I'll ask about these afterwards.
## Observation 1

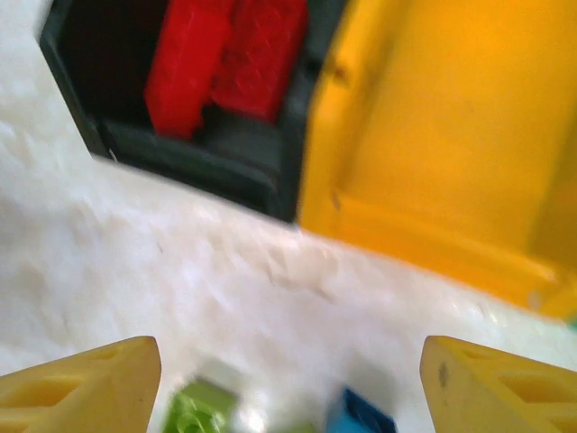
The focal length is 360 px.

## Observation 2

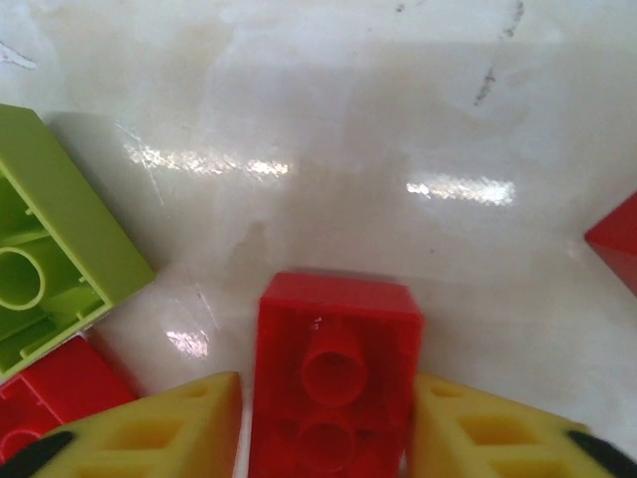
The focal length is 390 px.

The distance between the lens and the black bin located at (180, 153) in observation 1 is 16.7 cm.
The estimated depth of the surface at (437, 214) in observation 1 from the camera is 18.3 cm.
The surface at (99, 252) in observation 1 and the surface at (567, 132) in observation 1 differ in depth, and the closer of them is the surface at (567, 132) in observation 1.
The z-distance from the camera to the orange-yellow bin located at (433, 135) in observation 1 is 18.6 cm.
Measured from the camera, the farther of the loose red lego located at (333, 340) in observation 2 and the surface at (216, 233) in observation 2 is the surface at (216, 233) in observation 2.
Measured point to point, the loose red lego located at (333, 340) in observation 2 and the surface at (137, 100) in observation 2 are 7.1 cm apart.
